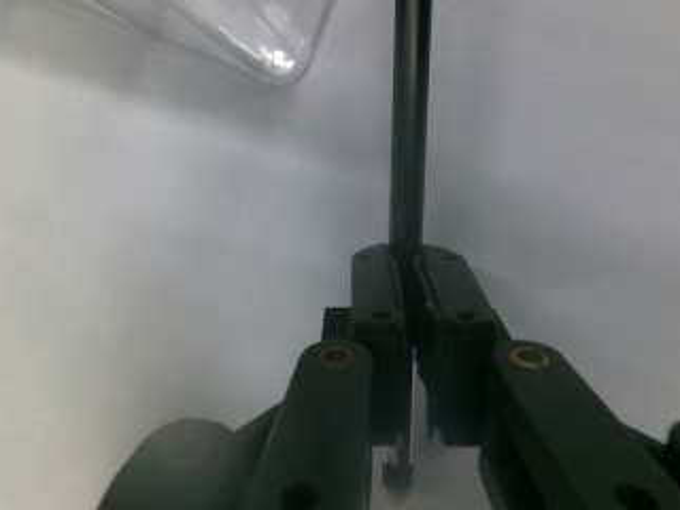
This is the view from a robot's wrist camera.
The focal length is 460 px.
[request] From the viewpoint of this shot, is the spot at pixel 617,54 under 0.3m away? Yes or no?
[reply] Yes.
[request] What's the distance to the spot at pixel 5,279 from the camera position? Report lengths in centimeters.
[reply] About 14.3cm from the camera.
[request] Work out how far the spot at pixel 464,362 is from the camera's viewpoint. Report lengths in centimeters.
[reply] The depth is 7.1cm.
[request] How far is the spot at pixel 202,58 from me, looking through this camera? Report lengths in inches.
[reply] 4.9in, roughly.
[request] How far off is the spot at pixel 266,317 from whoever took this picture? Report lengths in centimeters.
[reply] It's 12.9cm away.
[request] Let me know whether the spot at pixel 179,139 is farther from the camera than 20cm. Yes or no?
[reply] No.
